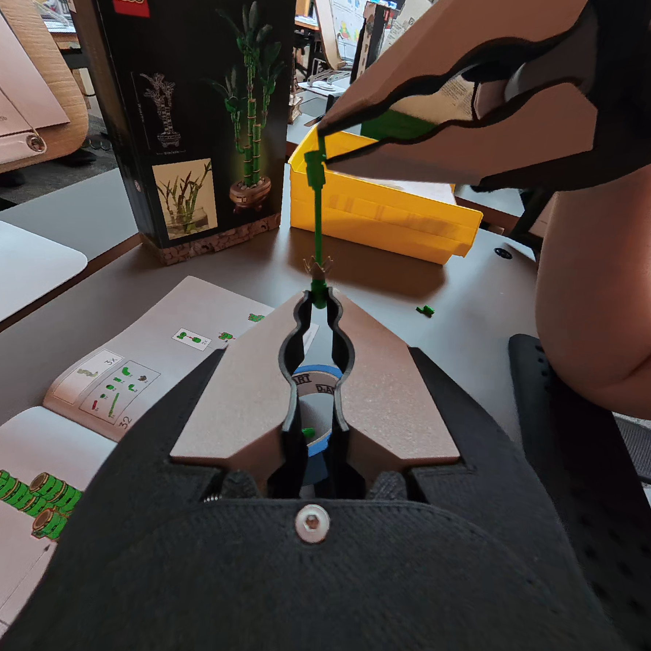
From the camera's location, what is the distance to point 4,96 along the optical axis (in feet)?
0.722

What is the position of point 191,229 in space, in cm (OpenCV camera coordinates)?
(-16.5, -11.8, 35.7)

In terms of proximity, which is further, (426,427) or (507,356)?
(507,356)

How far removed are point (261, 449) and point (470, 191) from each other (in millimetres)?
804

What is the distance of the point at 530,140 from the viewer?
0.113 m

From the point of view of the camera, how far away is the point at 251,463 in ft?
0.221

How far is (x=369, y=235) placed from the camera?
46.7 centimetres

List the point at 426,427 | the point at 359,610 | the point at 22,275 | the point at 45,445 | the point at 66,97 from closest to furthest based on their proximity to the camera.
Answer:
the point at 359,610
the point at 426,427
the point at 45,445
the point at 66,97
the point at 22,275

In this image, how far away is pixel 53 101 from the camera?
0.247 metres

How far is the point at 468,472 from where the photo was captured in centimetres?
6.3

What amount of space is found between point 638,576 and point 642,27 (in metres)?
0.329

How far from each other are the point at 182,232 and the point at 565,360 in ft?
1.435

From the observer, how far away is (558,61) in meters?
0.112

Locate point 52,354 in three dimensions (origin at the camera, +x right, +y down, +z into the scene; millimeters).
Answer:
(-248, 26, 264)

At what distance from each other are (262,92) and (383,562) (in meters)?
0.411

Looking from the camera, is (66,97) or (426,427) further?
(66,97)

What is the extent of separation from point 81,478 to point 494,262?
0.613 metres

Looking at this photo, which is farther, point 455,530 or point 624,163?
point 624,163

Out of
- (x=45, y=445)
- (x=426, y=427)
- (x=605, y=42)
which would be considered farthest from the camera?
(x=45, y=445)

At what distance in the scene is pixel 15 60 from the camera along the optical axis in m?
0.225

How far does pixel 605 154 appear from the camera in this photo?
0.374 feet

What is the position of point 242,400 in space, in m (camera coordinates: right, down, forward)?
(-0.022, 0.020, 0.078)

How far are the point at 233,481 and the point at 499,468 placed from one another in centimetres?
5.5
